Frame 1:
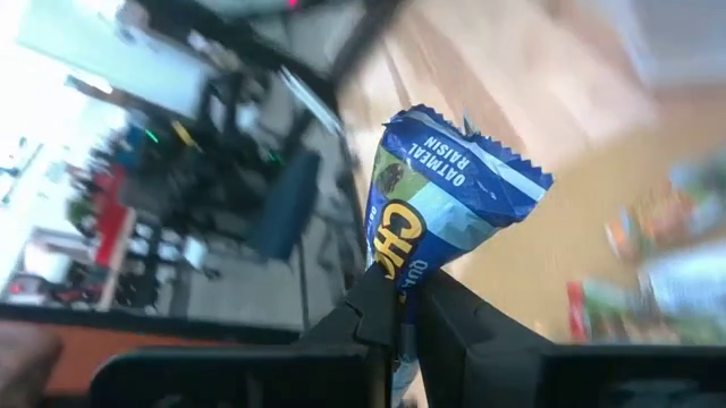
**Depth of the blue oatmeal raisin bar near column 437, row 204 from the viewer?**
0.08 m

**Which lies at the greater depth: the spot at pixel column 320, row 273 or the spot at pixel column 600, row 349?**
the spot at pixel column 320, row 273

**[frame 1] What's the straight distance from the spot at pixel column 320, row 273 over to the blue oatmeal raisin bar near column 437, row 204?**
2.18 m

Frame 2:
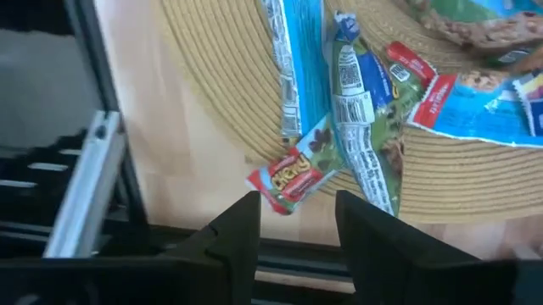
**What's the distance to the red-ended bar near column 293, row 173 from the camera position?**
0.18 m

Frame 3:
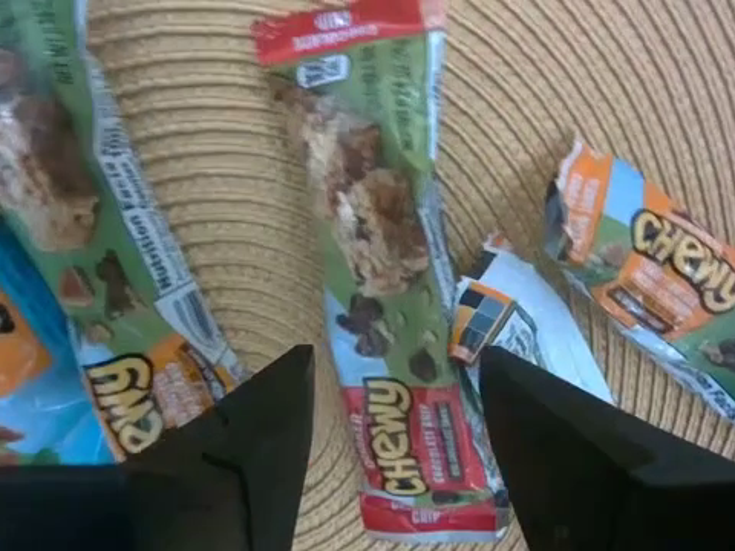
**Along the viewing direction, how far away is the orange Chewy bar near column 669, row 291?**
0.13 m

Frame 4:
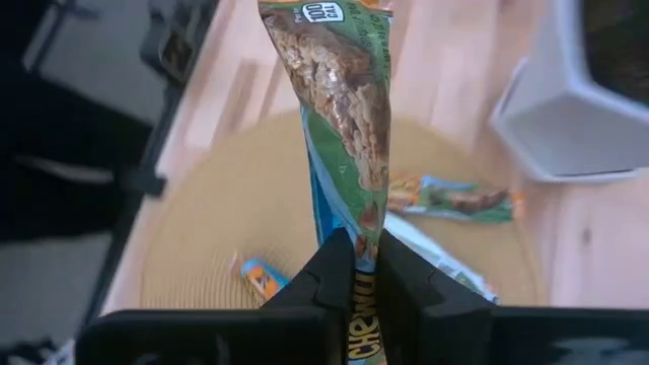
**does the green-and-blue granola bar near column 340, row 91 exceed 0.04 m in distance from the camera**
yes

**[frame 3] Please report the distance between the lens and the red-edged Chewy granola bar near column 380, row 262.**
0.11 m

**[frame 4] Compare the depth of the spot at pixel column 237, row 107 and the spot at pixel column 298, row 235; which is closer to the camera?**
the spot at pixel column 298, row 235

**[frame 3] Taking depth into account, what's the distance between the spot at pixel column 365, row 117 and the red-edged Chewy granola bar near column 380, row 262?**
0.03 m

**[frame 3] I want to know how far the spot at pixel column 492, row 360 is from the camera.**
0.10 m

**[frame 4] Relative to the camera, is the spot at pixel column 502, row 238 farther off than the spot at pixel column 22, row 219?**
no

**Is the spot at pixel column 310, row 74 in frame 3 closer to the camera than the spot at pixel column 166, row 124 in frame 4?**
yes

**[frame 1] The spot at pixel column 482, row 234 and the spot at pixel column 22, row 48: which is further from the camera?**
the spot at pixel column 22, row 48

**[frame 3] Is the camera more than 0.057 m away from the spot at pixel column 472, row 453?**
yes

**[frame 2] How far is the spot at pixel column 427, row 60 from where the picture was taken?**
0.15 m

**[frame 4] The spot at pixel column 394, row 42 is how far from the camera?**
0.35 m

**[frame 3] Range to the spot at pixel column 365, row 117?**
0.11 m

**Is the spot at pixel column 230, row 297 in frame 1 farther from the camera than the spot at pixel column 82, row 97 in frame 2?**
yes

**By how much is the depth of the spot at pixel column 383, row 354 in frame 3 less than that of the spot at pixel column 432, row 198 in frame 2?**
0.07 m

